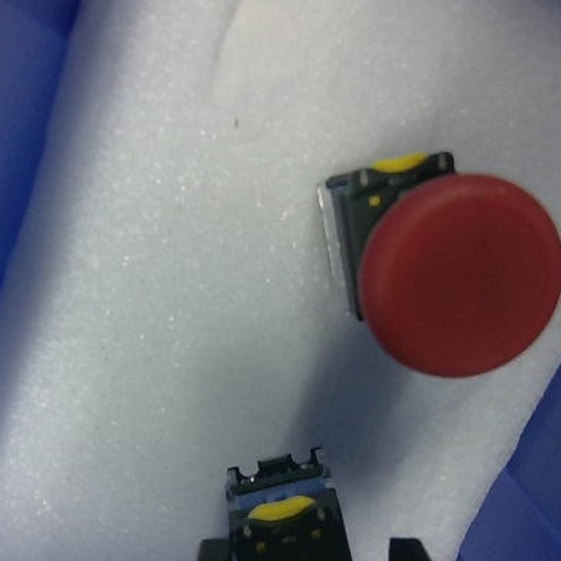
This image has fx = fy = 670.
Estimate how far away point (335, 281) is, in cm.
19.5
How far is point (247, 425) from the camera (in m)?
0.21
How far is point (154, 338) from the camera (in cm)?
20.3
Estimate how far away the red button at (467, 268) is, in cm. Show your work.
Actual size ≈ 3.8 cm
Edges: (386, 350), (536, 200)
Size in the image = √((536 - 386)² + (350 - 200)²) = 212 px
Distance = focal length · actual size / size in the image = 670 · 3.8 / 212 = 12.0 cm
